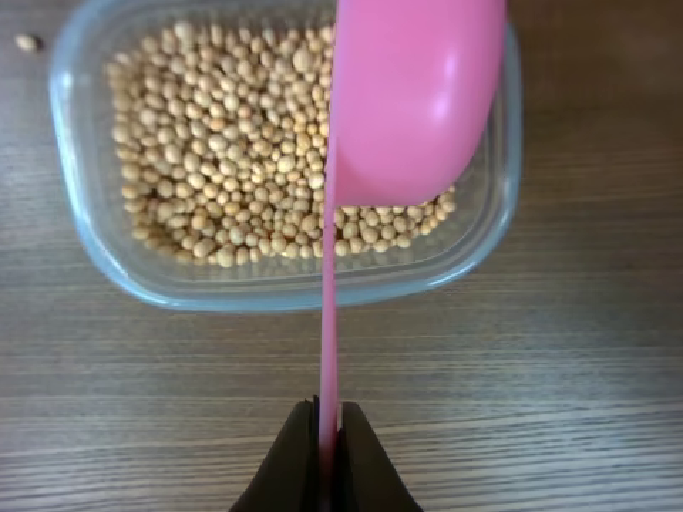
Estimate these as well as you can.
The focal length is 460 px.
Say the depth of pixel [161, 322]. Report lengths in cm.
24.5
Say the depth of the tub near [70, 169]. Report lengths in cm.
15.5
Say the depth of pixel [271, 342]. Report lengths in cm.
25.1
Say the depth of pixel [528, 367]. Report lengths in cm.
26.3
